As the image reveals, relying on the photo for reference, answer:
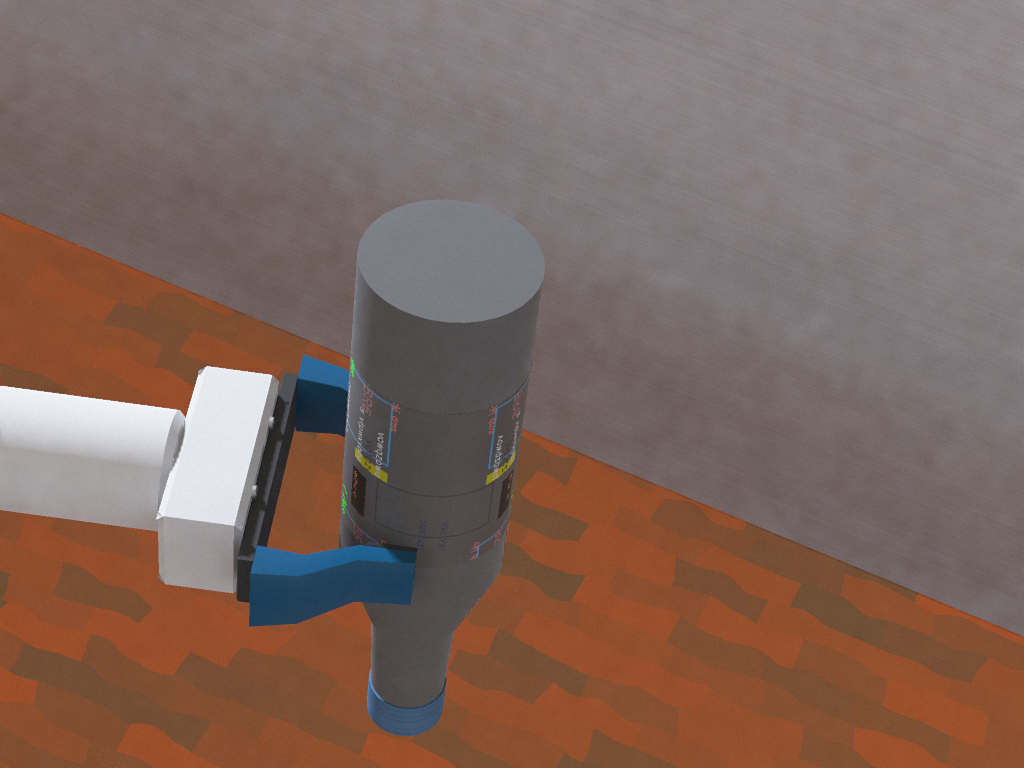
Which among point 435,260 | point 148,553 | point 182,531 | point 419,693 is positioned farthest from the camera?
point 148,553

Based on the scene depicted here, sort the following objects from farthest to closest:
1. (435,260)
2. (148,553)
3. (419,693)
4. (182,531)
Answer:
(148,553) → (419,693) → (182,531) → (435,260)

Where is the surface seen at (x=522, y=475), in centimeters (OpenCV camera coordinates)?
(0.5, 4.6, 108.1)

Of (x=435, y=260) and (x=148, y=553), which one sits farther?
(x=148, y=553)

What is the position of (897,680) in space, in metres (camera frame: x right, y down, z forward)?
(0.187, 0.144, 1.035)

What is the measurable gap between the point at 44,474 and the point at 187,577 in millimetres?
61

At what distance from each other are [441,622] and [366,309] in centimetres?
14.5

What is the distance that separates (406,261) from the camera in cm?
67.7

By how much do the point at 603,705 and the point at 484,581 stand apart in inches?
11.17

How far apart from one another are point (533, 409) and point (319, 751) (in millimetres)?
422

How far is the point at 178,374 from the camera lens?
3.617 ft

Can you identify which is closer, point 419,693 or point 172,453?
point 172,453

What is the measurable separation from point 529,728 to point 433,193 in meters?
0.343

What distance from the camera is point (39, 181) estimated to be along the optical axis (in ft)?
4.650

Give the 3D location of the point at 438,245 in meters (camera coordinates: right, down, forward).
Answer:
(-0.024, -0.044, 0.684)

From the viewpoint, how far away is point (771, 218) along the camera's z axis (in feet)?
3.599

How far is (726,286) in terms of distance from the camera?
45.97 inches

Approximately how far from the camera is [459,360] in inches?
26.37

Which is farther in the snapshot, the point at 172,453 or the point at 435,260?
the point at 172,453

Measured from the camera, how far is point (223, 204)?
1.335m

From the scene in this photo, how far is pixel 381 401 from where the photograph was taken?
691 millimetres

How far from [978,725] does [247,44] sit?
0.529 m

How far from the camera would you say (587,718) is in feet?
3.347
